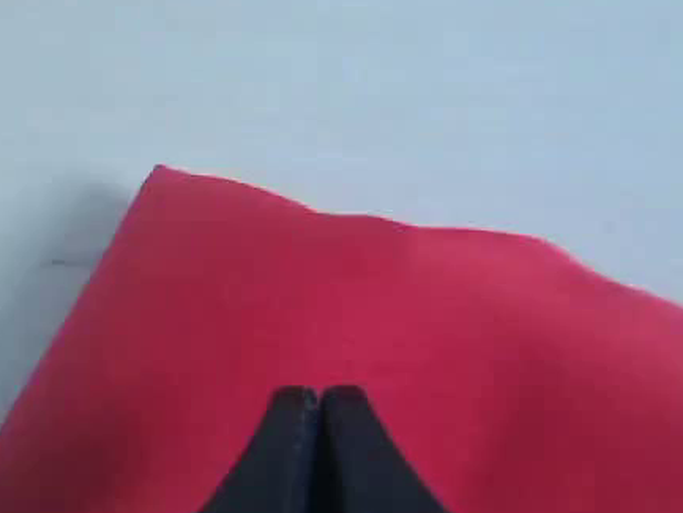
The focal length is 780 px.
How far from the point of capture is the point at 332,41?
215 millimetres

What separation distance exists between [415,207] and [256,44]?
0.064m

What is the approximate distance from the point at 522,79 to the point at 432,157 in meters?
0.037

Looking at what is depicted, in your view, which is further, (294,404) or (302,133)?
(302,133)

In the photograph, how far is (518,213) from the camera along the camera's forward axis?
20.2 cm

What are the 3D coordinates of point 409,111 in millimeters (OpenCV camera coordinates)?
(18, -39, 209)

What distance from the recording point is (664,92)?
0.221 metres

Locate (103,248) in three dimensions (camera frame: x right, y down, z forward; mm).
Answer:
(-57, -2, 185)

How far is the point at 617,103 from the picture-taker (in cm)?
21.8

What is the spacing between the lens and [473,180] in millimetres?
204

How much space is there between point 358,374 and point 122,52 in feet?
0.354

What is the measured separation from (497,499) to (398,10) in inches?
5.27

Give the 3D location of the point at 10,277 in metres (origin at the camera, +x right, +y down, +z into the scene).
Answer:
(-0.078, 0.005, 0.181)

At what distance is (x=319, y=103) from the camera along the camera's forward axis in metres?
0.207

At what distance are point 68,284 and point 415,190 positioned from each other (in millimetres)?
89

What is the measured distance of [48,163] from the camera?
19.2 cm

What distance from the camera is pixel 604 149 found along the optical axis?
8.36 inches

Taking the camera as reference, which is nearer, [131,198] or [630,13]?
[131,198]

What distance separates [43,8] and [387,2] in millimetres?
96

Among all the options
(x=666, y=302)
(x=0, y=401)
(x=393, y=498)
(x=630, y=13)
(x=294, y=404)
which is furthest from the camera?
(x=630, y=13)

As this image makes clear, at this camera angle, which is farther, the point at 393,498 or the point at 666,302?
the point at 666,302

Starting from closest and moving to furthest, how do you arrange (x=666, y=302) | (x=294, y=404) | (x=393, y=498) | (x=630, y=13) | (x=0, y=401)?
(x=393, y=498), (x=294, y=404), (x=0, y=401), (x=666, y=302), (x=630, y=13)

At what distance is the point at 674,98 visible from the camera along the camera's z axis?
221 mm
